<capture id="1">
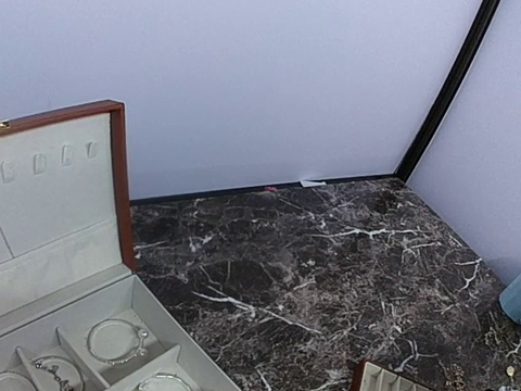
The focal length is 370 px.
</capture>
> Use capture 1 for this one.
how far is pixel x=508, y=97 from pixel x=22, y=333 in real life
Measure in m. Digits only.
0.973
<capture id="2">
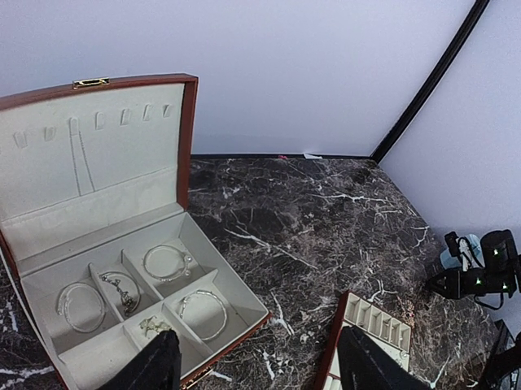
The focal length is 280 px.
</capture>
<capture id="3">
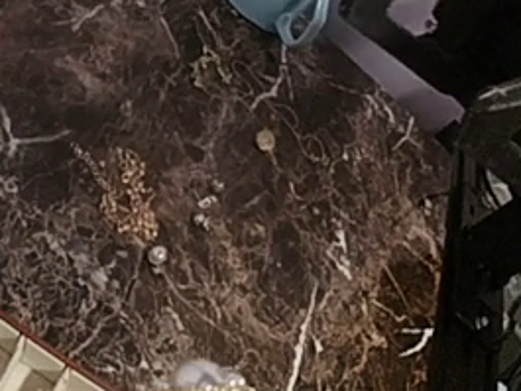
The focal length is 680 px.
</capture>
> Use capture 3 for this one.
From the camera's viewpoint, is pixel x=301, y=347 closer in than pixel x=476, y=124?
No.
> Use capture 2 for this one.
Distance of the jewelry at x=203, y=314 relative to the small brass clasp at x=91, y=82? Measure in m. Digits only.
0.286
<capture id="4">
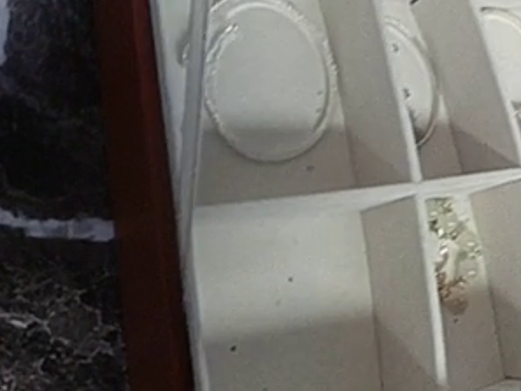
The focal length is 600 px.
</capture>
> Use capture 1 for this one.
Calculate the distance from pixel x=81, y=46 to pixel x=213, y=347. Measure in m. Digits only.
0.377
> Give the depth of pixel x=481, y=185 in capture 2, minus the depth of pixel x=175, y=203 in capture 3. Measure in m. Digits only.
0.222
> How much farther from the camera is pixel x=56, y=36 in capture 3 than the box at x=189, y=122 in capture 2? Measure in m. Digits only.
0.125
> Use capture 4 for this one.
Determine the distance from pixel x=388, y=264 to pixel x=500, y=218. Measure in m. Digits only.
0.055
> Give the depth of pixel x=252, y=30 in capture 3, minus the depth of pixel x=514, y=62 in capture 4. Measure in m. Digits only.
0.337
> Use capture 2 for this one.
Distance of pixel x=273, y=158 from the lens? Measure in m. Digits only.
0.639
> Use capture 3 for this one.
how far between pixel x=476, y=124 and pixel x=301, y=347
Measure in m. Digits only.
0.290
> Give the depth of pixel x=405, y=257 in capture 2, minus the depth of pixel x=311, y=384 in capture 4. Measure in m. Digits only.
0.380
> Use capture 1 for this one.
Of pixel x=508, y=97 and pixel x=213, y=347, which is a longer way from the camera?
pixel x=508, y=97
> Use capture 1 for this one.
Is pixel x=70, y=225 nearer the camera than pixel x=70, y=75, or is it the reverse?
pixel x=70, y=225
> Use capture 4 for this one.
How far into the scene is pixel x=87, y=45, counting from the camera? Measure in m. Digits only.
0.191
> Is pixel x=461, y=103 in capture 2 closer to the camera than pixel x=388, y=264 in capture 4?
No.
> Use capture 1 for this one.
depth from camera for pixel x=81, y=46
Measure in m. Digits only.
0.377
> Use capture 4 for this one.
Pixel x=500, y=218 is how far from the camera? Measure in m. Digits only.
0.221
